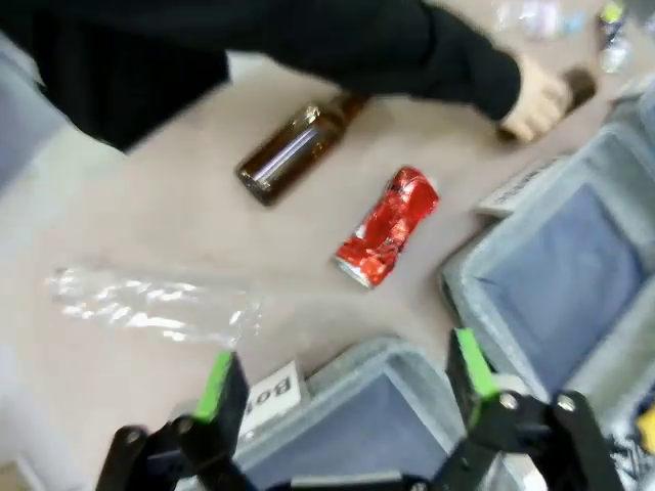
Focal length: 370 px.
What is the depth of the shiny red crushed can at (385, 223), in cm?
35.4
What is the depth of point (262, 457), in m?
0.340
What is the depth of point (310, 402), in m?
0.280
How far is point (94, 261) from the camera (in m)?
0.374
